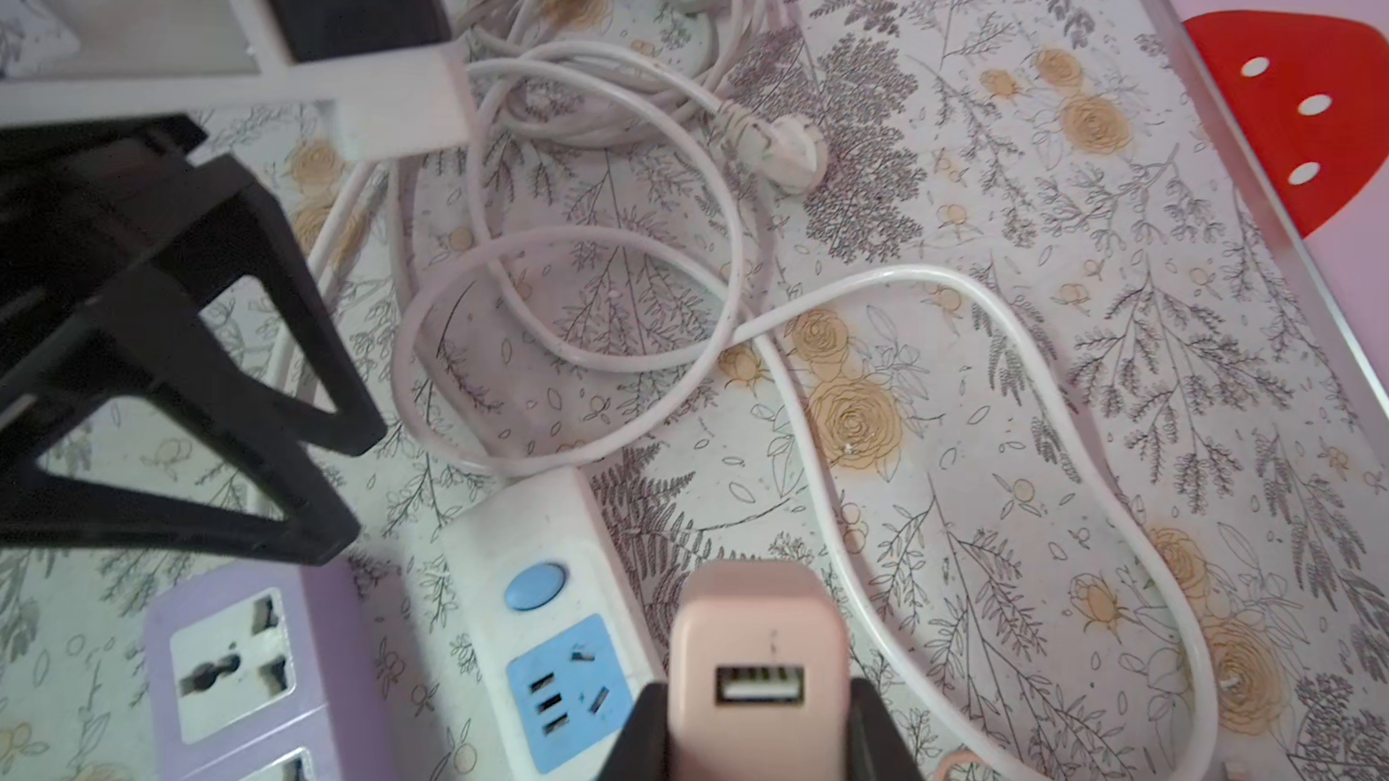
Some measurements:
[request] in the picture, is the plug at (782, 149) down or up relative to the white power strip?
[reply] up
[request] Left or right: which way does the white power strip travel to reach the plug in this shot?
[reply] right
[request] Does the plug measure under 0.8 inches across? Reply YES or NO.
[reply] NO
